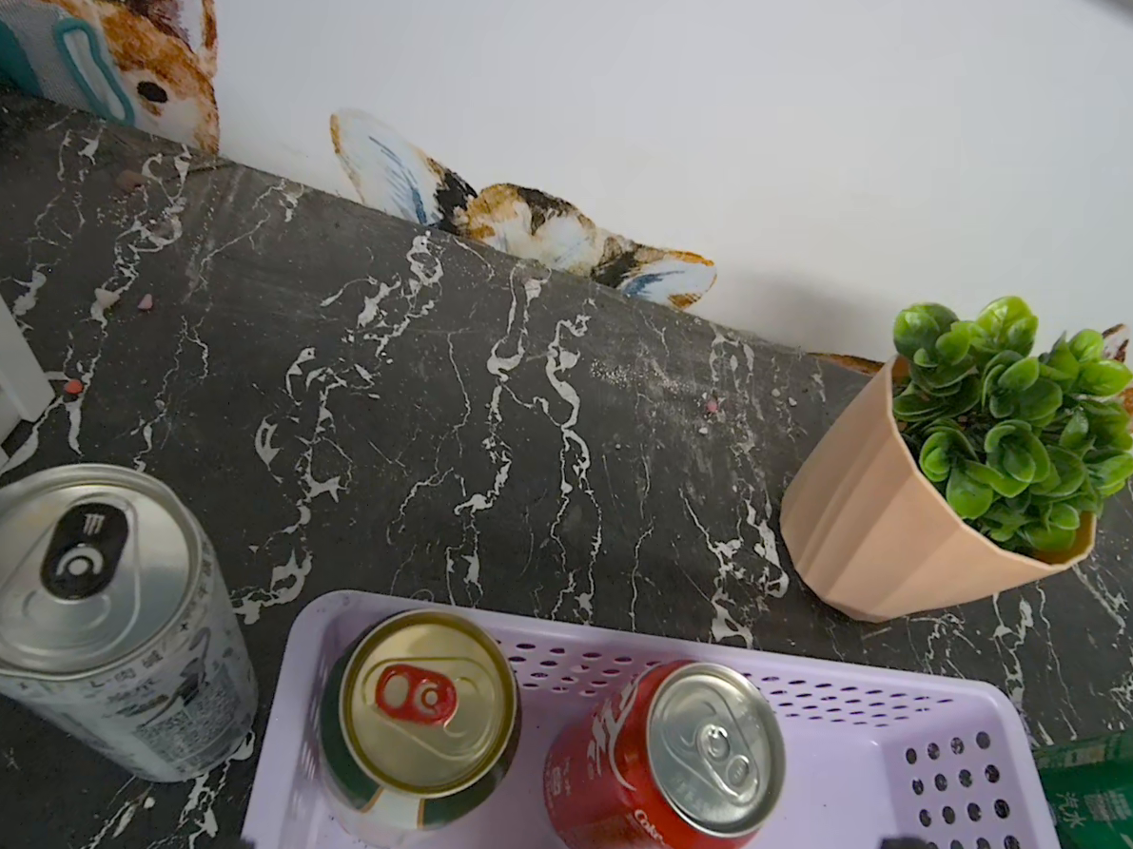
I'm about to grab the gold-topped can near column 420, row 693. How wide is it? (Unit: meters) Somewhere near 0.061 meters.
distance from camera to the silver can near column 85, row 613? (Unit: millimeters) The silver can near column 85, row 613 sits about 155 millimeters away.
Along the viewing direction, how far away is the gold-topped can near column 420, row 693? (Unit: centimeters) It's about 19.9 centimeters away.
